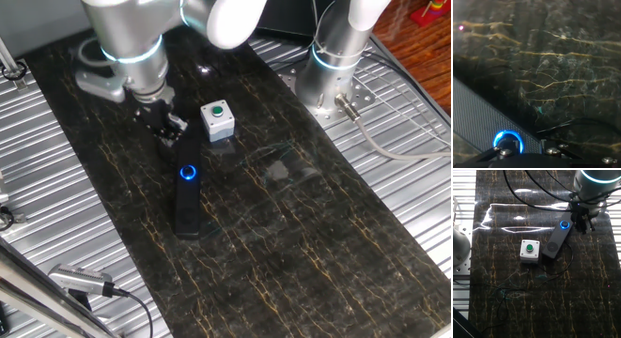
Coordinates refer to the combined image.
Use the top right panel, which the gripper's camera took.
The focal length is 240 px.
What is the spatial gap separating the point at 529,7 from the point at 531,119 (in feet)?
0.511

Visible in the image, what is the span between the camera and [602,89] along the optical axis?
0.337 meters

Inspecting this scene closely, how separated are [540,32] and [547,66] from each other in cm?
4.7

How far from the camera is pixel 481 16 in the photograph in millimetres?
334

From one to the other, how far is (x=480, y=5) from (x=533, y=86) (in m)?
0.133

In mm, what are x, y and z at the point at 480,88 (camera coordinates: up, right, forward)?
(-7, -82, 350)

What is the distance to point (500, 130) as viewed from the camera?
28.8cm

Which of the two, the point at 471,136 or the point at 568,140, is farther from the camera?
the point at 568,140

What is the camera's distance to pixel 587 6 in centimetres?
32.1

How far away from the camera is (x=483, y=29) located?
0.336 meters

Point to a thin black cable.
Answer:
(583,119)

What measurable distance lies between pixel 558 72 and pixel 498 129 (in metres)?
0.113

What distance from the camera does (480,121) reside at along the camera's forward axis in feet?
0.956

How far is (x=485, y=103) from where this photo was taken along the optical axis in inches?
11.37

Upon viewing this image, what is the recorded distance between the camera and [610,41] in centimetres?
32.6

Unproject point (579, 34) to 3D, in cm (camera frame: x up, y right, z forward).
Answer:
(6.7, 5.7, 32.8)

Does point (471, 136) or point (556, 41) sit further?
point (556, 41)

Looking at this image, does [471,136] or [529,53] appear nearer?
[471,136]
